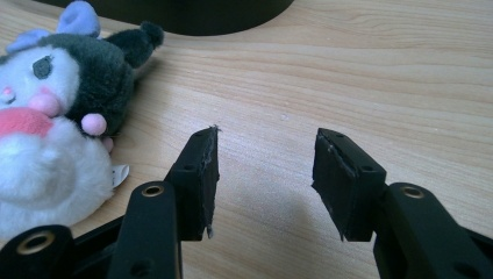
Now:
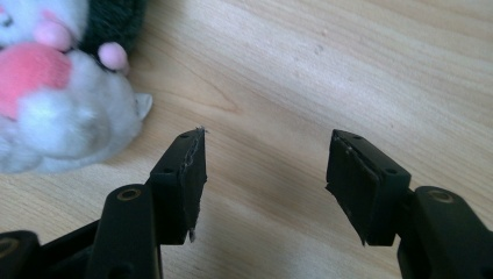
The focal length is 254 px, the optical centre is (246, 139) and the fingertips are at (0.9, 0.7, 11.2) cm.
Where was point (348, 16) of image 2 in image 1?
[304, 91]
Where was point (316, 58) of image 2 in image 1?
[282, 124]
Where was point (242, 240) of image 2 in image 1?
out of view
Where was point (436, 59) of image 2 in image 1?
[392, 114]
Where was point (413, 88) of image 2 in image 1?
[380, 139]
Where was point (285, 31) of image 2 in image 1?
[252, 107]
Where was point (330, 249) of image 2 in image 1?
out of view
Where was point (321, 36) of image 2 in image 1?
[283, 107]
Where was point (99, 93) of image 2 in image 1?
[72, 148]
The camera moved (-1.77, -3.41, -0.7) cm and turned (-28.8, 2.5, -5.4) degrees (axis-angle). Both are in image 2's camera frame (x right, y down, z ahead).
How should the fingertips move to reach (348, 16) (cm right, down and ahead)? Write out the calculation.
Match in image 1: (304, 91)
Lens distortion: small
Corrected for the turn = (304, 91) rotated by (28.8, -2.5, 5.4) degrees = (318, -61)
Disparity in y = -61 - 16 = -77 px
Pixels from centre = -61 - 139 = -200 px
Depth = (focal length * move down - pixels from centre * move ahead) / disparity = (254 * (-3.41) - (-200) * (-0.7)) / (-77) = (-866.14 - 140) / (-77) = -1006.14 / (-77) = 13.1 cm
Right of the camera = (x - centre x) * depth / focal length = (348 - 246) * 13.1 / 254 = 5.3 cm
Down from the camera = (y - centre y) * depth / focal length = (16 - 139) * 13.1 / 254 = -6.3 cm
Offset = (right, down, depth) - fingertips = (5.3, -6.3, 13.1) - (0.9, 0.7, 11.2) = (4.4, -7.0, 1.9) cm
Between the fingers? no
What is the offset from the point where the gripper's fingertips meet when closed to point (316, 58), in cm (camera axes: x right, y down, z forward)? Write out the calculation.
Match in image 1: (282, 124)
Lens distortion: small
Corrected for the turn = (282, 124) rotated by (28.8, -2.5, 5.4) degrees = (284, -16)
Disparity in y = -16 - 58 = -74 px
Pixels from centre = -16 - 139 = -155 px
Depth = (focal length * move down - pixels from centre * move ahead) / disparity = (254 * (-3.41) - (-155) * (-0.7)) / (-74) = (-866.14 - 108.5) / (-74) = -974.64 / (-74) = 13.2 cm
Right of the camera = (x - centre x) * depth / focal length = (316 - 246) * 13.2 / 254 = 3.6 cm
Down from the camera = (y - centre y) * depth / focal length = (58 - 139) * 13.2 / 254 = -4.2 cm
Offset = (right, down, depth) - fingertips = (3.6, -4.2, 13.2) - (0.9, 0.7, 11.2) = (2.7, -4.9, 2.0) cm
Between the fingers? no
